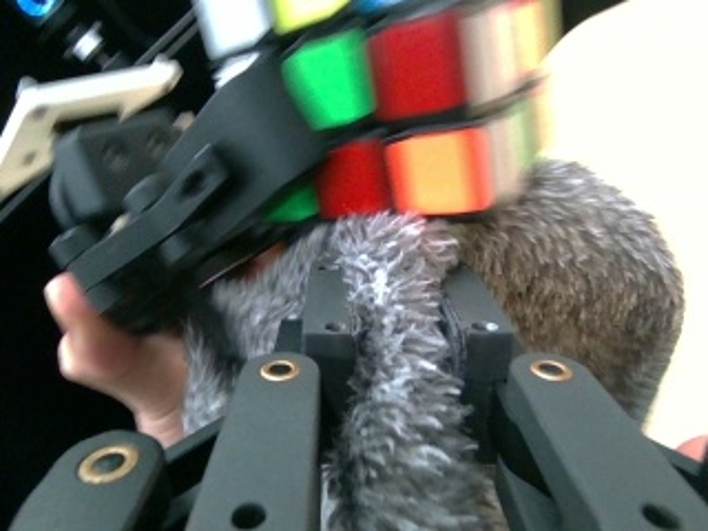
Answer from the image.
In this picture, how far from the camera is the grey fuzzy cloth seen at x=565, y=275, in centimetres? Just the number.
13.1
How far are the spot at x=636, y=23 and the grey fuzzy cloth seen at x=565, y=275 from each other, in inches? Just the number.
18.2
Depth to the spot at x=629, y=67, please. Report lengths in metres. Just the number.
0.415
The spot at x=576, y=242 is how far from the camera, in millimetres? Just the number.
131
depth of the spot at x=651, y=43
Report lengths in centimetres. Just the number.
41.6
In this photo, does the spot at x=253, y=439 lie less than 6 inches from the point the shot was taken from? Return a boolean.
True
